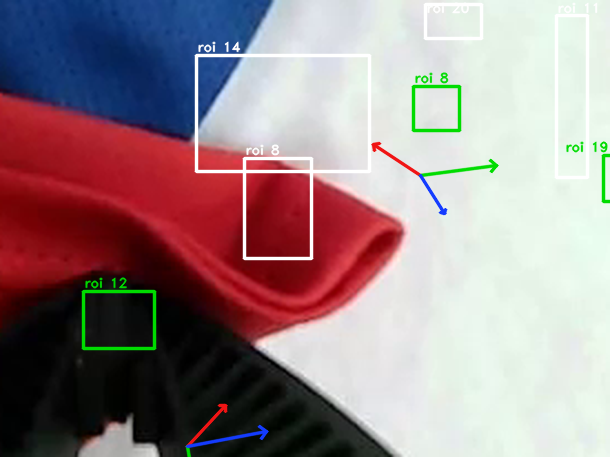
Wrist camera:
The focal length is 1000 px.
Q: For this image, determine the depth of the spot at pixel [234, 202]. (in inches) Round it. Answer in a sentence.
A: That's 5in.
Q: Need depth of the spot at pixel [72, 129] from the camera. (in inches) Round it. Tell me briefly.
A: About 5in from the camera.
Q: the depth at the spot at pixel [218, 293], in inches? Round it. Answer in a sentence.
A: It's 5in away.
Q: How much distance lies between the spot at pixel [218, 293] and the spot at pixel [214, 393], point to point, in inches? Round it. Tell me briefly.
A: Just about 1in.
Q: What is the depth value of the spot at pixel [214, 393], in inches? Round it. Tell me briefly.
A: 4in, roughly.
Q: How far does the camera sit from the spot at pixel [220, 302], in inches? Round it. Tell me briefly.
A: 5in from the camera.
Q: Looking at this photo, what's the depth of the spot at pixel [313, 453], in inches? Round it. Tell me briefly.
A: 4in.
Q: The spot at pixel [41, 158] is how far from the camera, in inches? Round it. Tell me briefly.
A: Somewhere near 5in.
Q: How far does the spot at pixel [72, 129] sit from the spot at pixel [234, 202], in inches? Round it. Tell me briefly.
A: Estimated: 1in.
